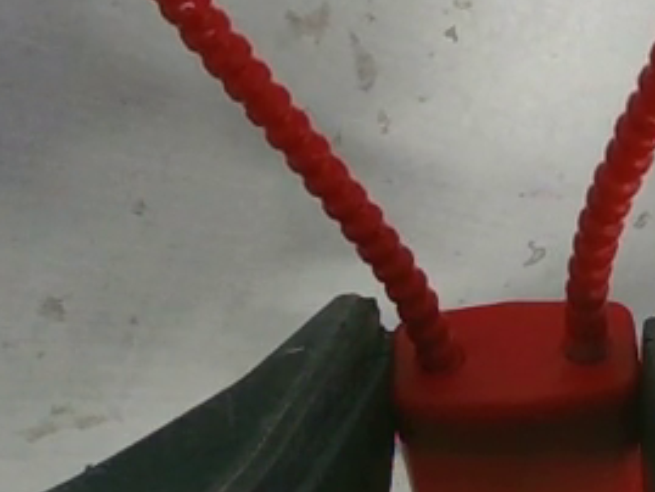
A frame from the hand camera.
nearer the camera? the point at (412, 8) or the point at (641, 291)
the point at (412, 8)

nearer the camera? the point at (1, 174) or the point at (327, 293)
the point at (1, 174)

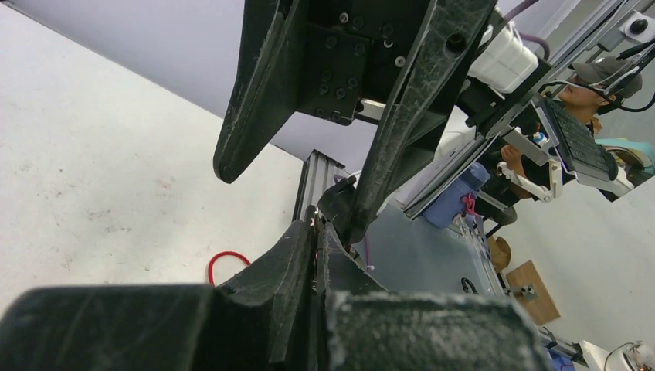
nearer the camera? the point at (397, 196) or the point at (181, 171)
the point at (181, 171)

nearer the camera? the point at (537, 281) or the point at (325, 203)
the point at (325, 203)

